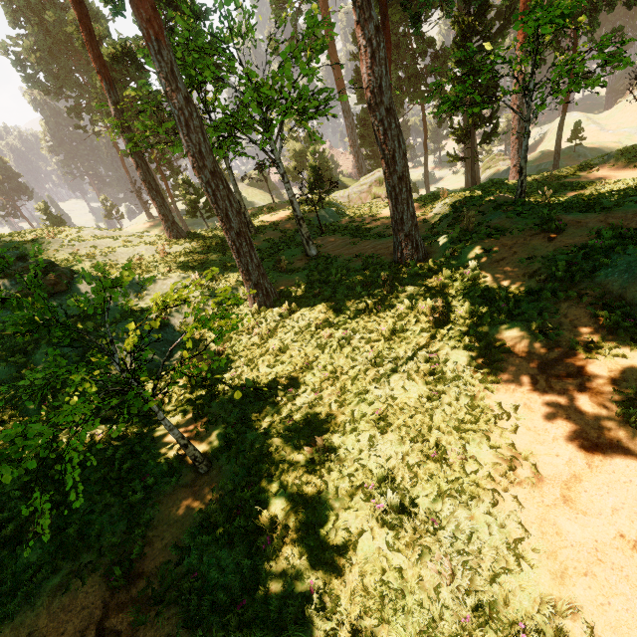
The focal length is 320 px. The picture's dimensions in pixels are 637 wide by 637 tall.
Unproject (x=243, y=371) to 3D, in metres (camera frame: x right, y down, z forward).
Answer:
(-2.42, 1.71, 10.25)

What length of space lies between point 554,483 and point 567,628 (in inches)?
73.5

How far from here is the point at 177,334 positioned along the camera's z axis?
1327 centimetres

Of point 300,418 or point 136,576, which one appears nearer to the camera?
point 136,576

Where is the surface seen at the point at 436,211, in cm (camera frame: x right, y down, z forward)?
(675, -613, 1823)

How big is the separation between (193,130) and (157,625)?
1204 centimetres

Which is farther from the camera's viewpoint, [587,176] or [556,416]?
[587,176]

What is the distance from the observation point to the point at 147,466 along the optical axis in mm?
7707

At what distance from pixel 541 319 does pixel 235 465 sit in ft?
26.9

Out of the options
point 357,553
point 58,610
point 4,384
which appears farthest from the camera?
point 4,384

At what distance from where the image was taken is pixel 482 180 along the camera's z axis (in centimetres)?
5266

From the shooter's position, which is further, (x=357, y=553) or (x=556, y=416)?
(x=556, y=416)

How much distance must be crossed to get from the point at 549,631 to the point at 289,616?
3370 mm

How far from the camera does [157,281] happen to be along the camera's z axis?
15164 millimetres

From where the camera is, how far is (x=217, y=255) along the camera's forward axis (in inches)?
738

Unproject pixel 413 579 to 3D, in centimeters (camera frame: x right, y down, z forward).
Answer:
(137, 377, 459)

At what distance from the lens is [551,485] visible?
5.12 m

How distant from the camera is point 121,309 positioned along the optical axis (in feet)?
45.0

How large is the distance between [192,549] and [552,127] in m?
86.9

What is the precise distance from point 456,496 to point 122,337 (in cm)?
1171

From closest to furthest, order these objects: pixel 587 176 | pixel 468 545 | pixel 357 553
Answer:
pixel 468 545, pixel 357 553, pixel 587 176

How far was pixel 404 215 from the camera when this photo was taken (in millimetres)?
12070

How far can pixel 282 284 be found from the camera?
49.9ft
